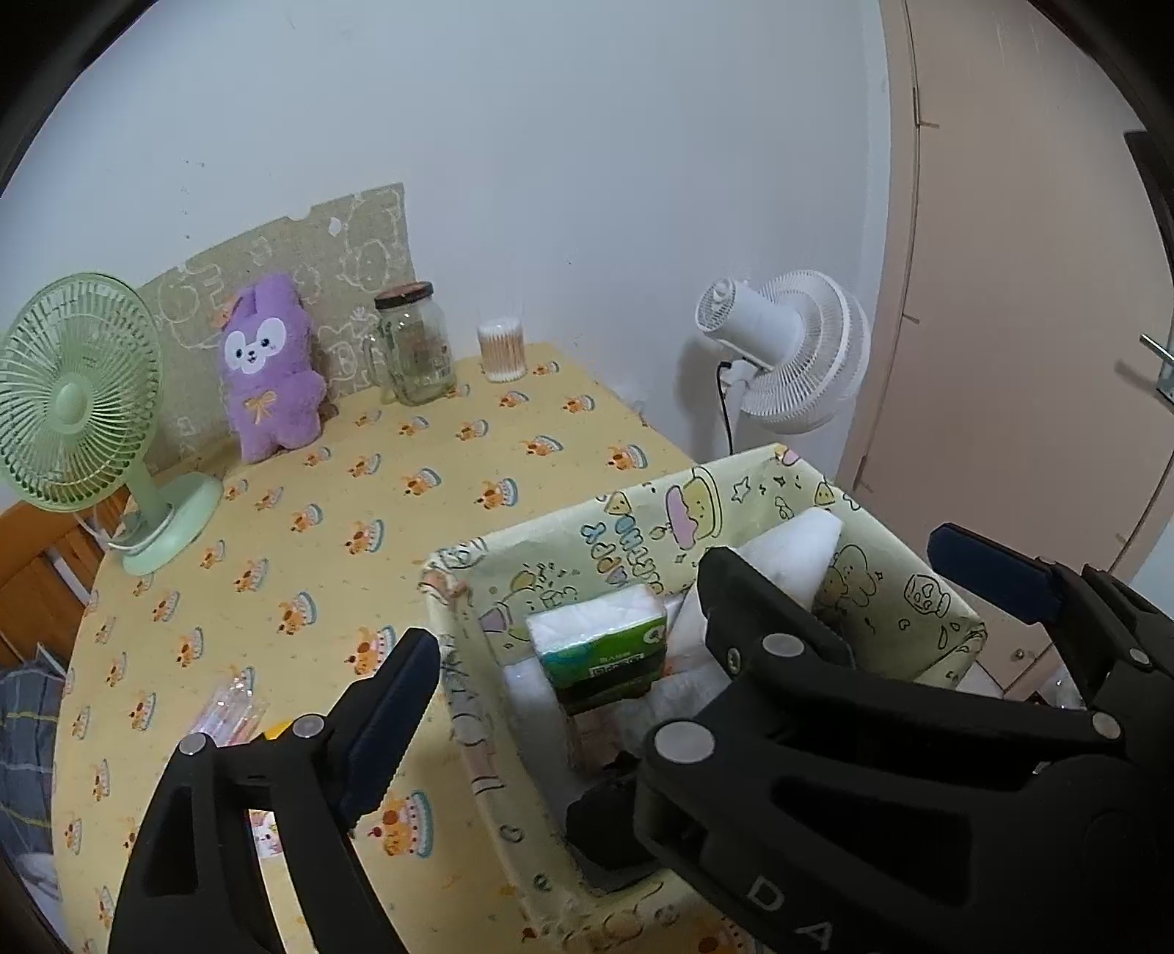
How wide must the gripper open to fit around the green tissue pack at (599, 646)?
It's about 5.2cm across.
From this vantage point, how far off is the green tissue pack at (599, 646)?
Looks like 16.8cm.
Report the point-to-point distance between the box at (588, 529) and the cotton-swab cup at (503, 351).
39.4cm or so.
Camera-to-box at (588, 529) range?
Around 19.7cm.
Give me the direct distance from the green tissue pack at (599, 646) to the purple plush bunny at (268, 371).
Close to 48.9cm.
